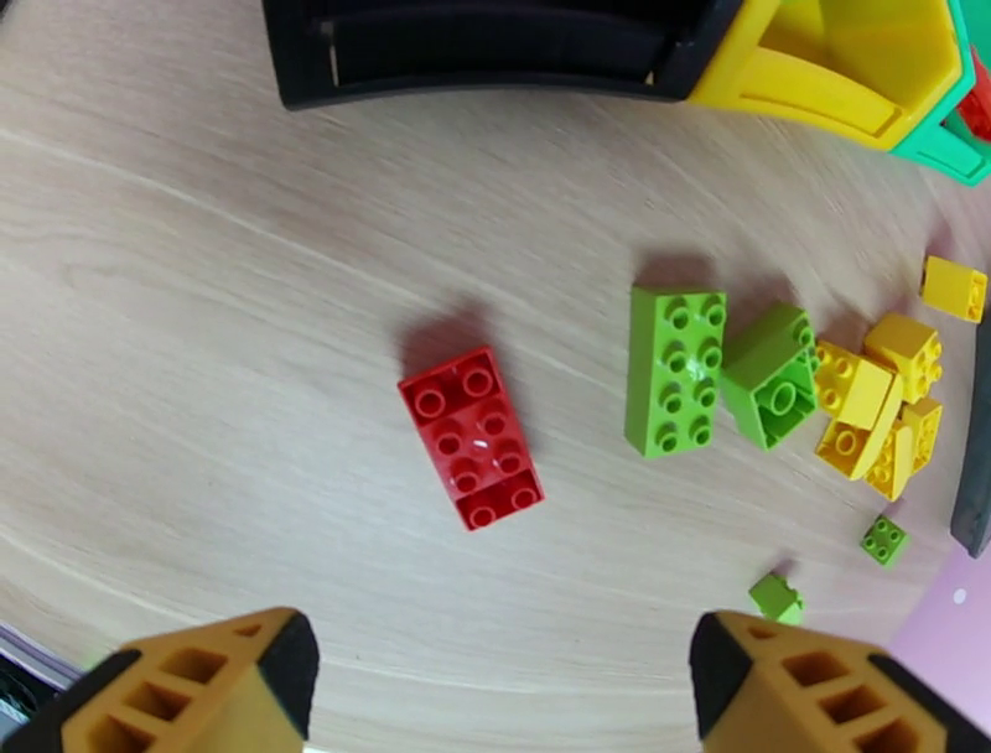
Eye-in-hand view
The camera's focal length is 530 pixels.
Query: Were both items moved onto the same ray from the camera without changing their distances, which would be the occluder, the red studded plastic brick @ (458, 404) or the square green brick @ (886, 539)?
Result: The red studded plastic brick.
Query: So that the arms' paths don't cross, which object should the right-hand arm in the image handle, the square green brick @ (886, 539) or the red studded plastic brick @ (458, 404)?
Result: The square green brick.
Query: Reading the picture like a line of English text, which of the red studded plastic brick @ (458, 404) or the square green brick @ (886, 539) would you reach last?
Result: The square green brick.
